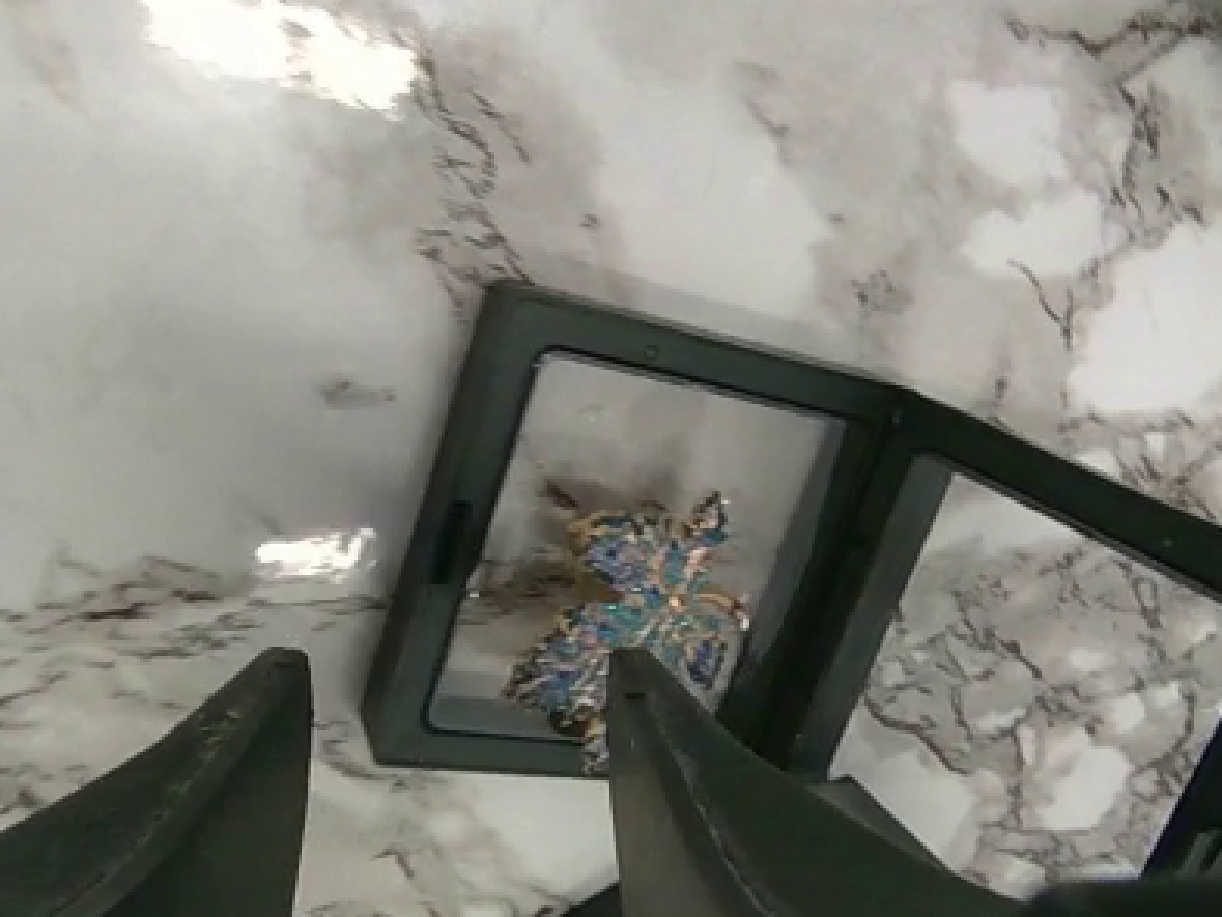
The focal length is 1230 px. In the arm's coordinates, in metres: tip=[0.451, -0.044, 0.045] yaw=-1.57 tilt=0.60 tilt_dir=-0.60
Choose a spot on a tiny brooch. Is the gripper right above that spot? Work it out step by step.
Tiny brooch: pixel (660, 604)
Where the gripper would land: (407, 609)
Error right in the picture ~ 0.039 m
Error up in the picture ~ -0.007 m
Picture right, in the arm's axes = (cos(yaw), sin(yaw)) = (cos(-1.57), sin(-1.57)) = (0.001, -1.000)
Picture up, in the arm's axes = (-sin(yaw), cos(yaw)) = (1.000, 0.001)
Move = error right * picture right + error up * picture up = 0.039 * (0.001, -1.000) + (-0.007) * (1.000, 0.001) = (-0.007, -0.039) m
New position = tip + move = (0.451, -0.044) + (-0.007, -0.039) = (0.444, -0.083) m
Distance to move = sqrt((-0.007)**2 + (-0.039)**2) = 0.040 m
Lined up (within 0.02 m)? 0.040 >= 0.02, so no
